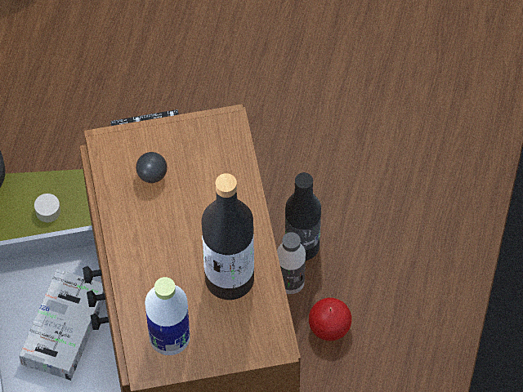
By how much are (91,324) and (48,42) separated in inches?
23.44

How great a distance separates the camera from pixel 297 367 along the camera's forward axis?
335.1 cm

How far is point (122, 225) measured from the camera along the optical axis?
344.4 centimetres

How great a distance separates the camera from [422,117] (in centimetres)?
394.7

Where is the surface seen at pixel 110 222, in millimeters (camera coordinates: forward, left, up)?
(3447, 234, -41)

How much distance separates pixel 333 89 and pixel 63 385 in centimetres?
74.1

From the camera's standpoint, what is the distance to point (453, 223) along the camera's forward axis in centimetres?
384.4

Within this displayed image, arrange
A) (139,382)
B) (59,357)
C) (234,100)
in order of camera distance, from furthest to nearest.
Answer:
(234,100) > (59,357) > (139,382)

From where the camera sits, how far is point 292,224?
12.159 ft

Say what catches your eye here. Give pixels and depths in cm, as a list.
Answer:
- cylinder (47,207): 383.3 cm

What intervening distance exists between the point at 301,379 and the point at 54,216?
20.52 inches

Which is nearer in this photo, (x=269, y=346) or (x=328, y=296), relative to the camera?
(x=269, y=346)

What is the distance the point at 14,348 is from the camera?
3.72 m

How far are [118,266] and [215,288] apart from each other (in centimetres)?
16.1

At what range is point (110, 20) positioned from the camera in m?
4.05

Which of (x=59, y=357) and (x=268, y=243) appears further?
(x=59, y=357)

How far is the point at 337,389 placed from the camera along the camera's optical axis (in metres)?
3.69

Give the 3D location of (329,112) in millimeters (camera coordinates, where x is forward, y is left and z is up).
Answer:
(3952, -122, 149)
